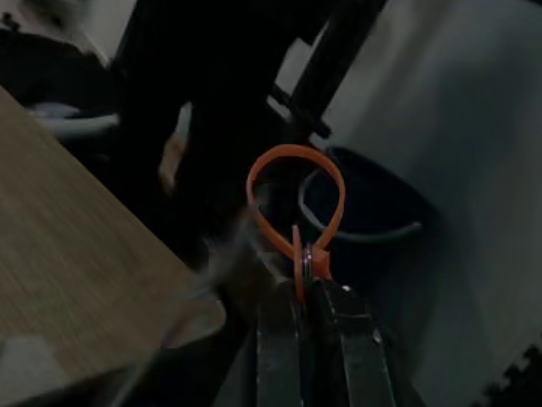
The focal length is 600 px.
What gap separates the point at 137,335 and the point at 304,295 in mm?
203

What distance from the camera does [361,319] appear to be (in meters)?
0.089

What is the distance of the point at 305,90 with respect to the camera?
1.201 metres

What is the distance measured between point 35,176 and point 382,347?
338 mm

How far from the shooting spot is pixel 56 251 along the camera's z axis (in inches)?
12.51

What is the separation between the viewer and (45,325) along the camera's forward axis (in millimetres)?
266

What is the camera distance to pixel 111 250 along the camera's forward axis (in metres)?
0.343

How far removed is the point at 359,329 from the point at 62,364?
7.86 inches

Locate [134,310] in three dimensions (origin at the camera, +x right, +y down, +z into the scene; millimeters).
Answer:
(-70, 55, 304)

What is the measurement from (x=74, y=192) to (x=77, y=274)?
0.087 meters

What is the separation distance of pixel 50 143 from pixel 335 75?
2.704 feet

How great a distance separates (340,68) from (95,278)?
927 mm

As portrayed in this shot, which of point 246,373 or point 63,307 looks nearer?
point 246,373

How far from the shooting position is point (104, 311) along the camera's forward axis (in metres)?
0.292

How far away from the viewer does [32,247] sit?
0.312 m

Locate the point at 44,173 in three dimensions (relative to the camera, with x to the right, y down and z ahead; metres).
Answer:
(-0.146, -0.019, 0.385)

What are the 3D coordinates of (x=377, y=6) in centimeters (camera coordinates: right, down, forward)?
(18.8, -34.6, 108.0)

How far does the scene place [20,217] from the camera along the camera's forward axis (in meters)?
0.330

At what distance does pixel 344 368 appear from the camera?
78 millimetres
